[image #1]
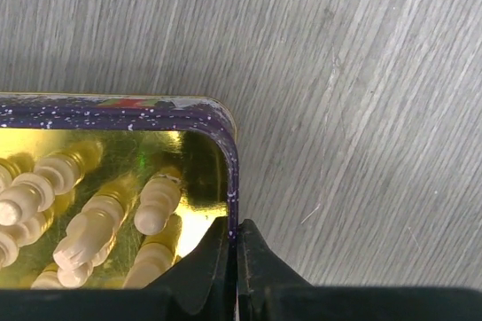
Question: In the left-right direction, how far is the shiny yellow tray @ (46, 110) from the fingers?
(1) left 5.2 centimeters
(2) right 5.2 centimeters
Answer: (1) left 5.2 centimeters

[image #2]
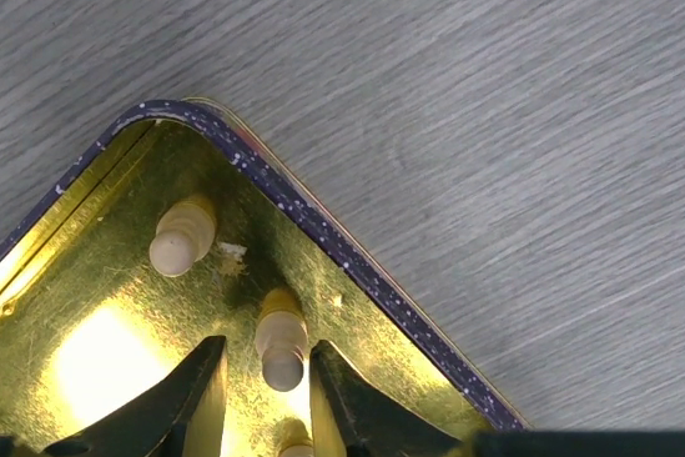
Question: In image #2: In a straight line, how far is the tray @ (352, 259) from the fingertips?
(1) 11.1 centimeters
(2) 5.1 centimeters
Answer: (2) 5.1 centimeters

